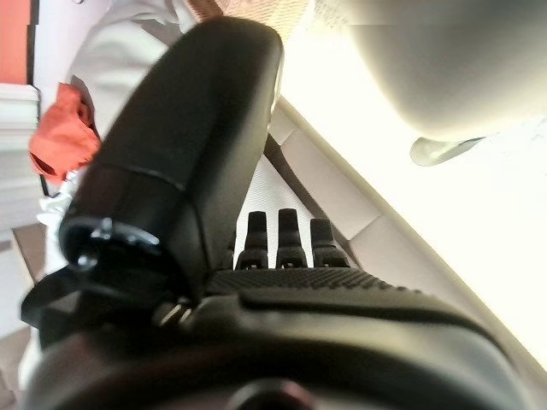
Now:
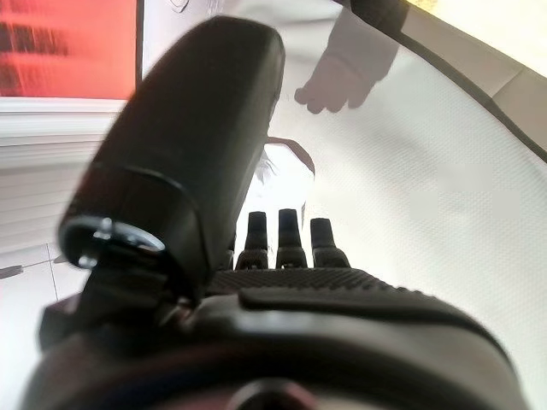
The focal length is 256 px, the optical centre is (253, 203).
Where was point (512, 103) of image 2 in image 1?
[283, 150]
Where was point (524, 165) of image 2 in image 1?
[268, 197]
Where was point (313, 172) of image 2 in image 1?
hidden
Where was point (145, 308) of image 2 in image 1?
on the gripper
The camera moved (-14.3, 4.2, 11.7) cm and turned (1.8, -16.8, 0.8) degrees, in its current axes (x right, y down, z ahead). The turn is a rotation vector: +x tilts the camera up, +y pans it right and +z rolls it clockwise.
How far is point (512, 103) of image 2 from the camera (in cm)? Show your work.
Match in image 1: (283, 150)
Lens distortion: small
Corrected for the turn = (283, 150) rotated by (-1.8, 16.8, -0.8) degrees = (363, 153)
Shift in x = 363 - 512 = -149 px
Pixels from centre = 363 - 253 = 110 px
Depth = (focal length * move right - pixels from centre * move ahead) / shift = (256 * (-14.3) - 110 * 11.7) / (-149) = (-3660.8 - 1287) / (-149) = -4947.8 / (-149) = 33.2 cm
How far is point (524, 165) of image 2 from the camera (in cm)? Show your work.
Match in image 1: (268, 197)
Lens distortion: small
Corrected for the turn = (268, 197) rotated by (-1.8, 16.8, -0.8) degrees = (347, 204)
Shift in x = 347 - 524 = -177 px
Pixels from centre = 347 - 253 = 94 px
Depth = (focal length * move right - pixels from centre * move ahead) / shift = (256 * (-14.3) - 94 * 11.7) / (-177) = (-3660.8 - 1099.8) / (-177) = -4760.6 / (-177) = 26.9 cm
